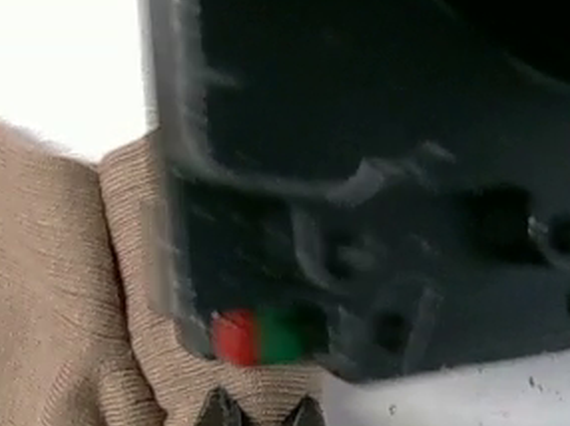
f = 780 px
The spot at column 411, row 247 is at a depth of 0.062m.
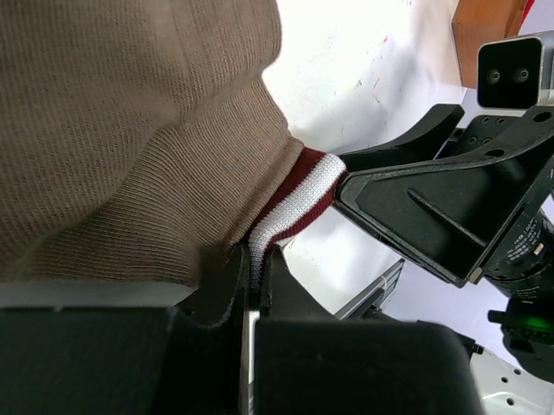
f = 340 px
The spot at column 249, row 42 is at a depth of 0.109m.
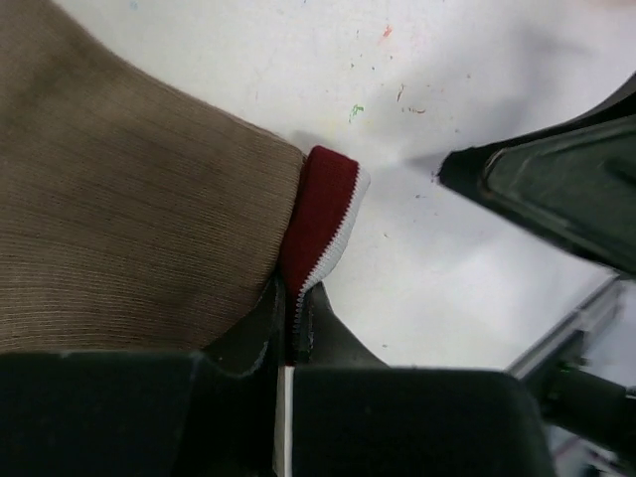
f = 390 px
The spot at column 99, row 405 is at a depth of 0.032m.
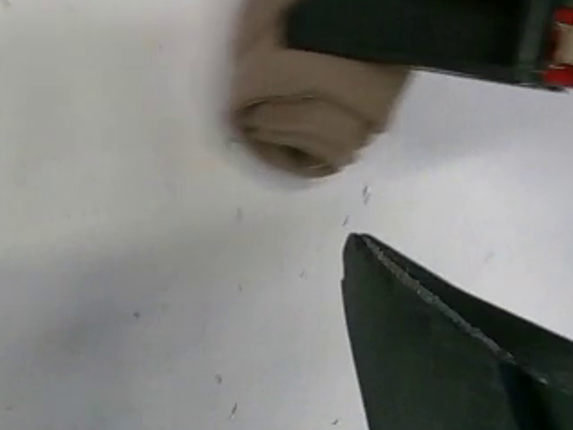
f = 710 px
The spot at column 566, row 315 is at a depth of 0.390m.
